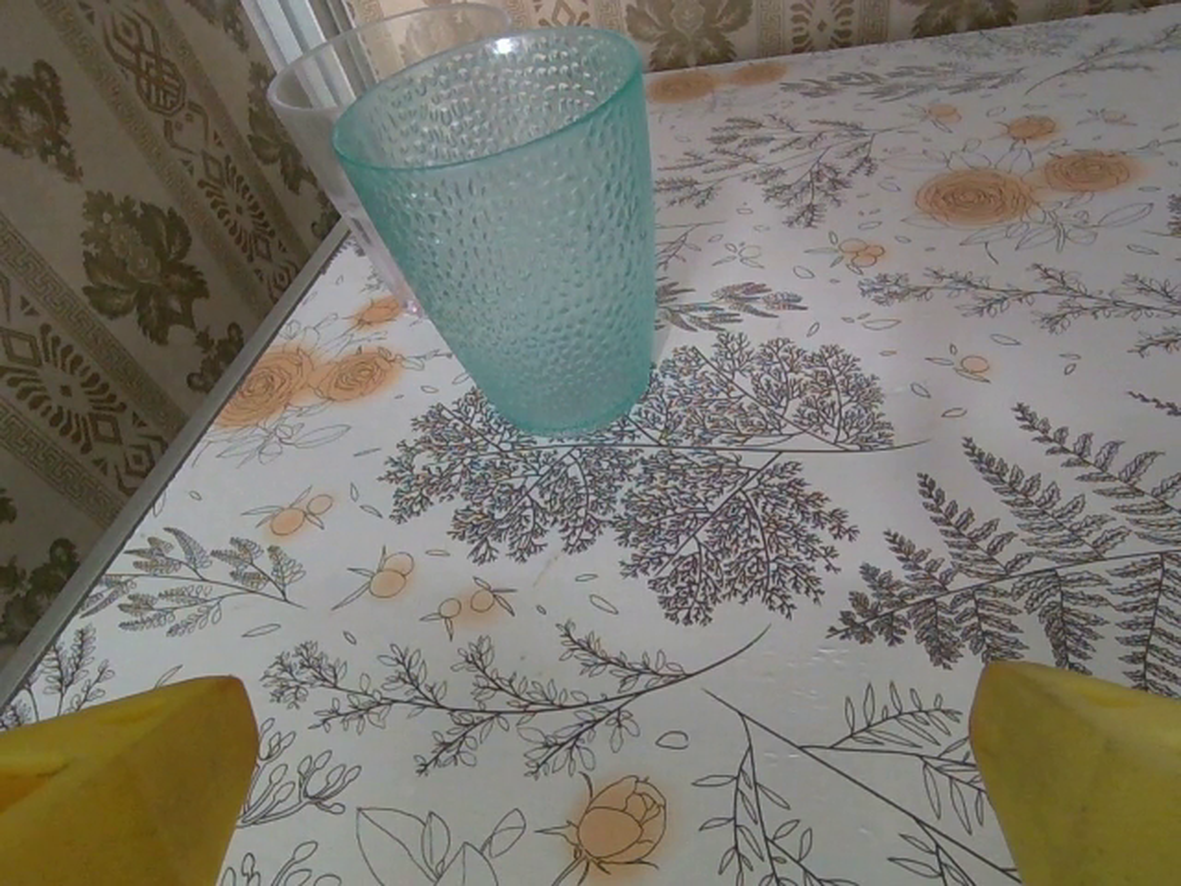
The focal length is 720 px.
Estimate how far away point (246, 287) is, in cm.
39.8
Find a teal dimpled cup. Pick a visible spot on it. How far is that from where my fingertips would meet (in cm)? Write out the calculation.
Where the fingertips would meet: at (610, 707), depth ~ 9.4 cm
Teal dimpled cup: at (508, 211), depth ~ 15.7 cm
Ahead = object depth - fingertip depth = 15.7 - 9.4 = 6.3 cm
Right of the fingertips ~ -2.1 cm
Down from the fingertips ~ -8.5 cm
Straight-line distance = sqrt(ahead**2 + right**2 + down**2) = sqrt(6.3**2 + (-2.1)**2 + (-8.5)**2) = 10.8 cm
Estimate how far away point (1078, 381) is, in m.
0.20
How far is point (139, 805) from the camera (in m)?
0.07
